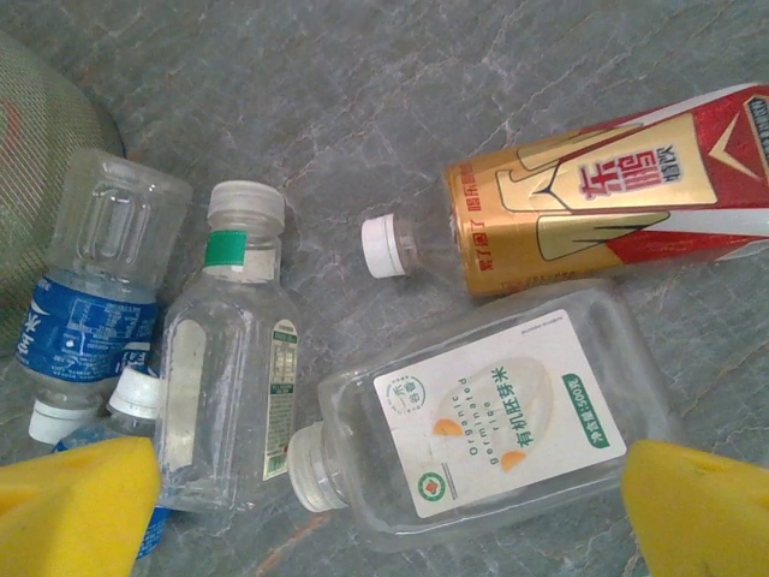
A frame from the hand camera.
If the red-and-gold bottle @ (613, 194) shifted slightly right in the frame, would the horizontal distance between the red-and-gold bottle @ (613, 194) and the white-labelled bottle @ (493, 421) shrink?
no

Cutting the photo along a vertical line between the white-labelled bottle @ (493, 421) and the red-and-gold bottle @ (613, 194), which half, left or right, would the white-labelled bottle @ (493, 421) end up in?
left

If this photo were rotated 180 degrees, which would then sit nearer the bottom edge, the red-and-gold bottle @ (613, 194) or the white-labelled bottle @ (493, 421)?
the red-and-gold bottle

